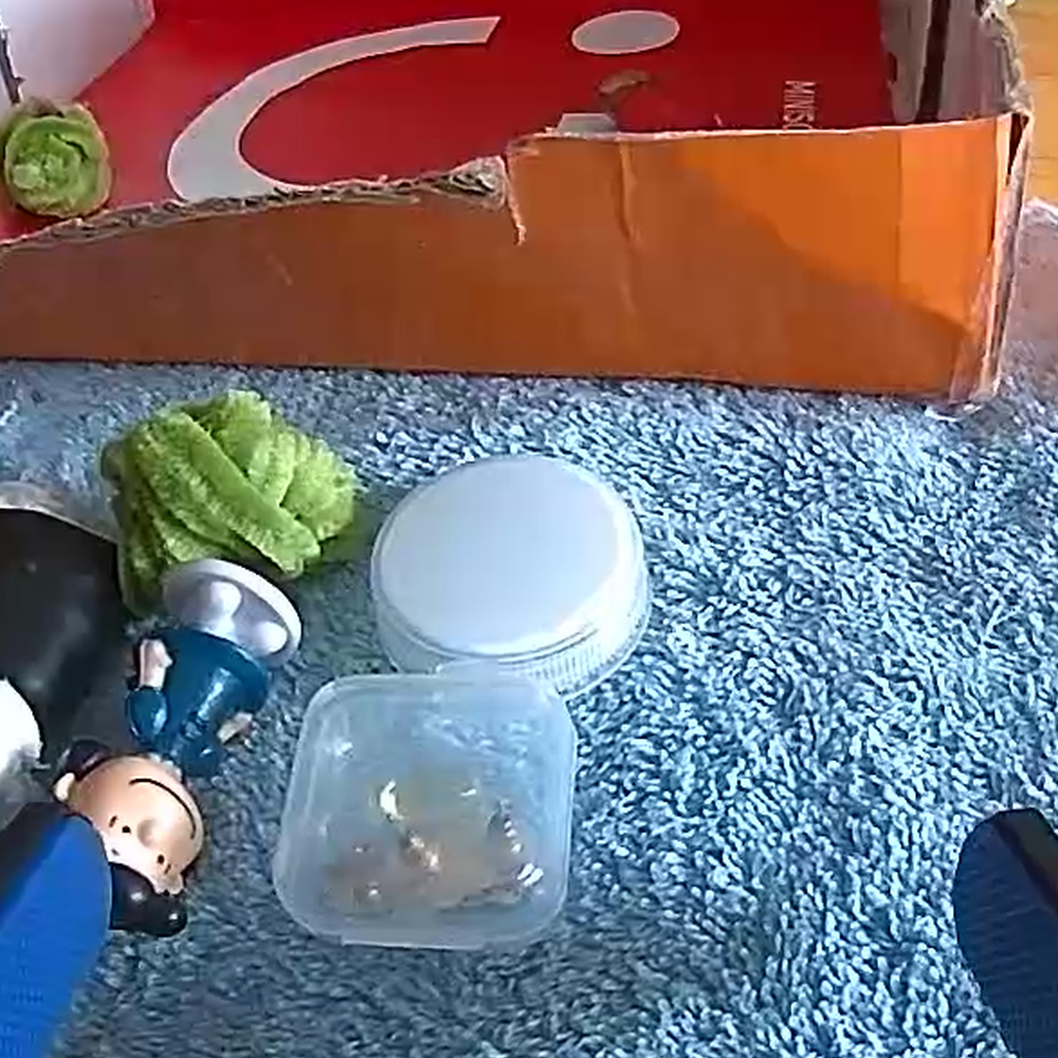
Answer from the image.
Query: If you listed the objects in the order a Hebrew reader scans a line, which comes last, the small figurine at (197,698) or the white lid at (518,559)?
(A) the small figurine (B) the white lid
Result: (A) the small figurine
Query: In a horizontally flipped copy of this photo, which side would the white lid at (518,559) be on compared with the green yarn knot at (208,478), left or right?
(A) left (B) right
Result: (A) left
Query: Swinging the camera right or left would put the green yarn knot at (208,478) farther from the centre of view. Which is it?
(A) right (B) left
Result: (A) right
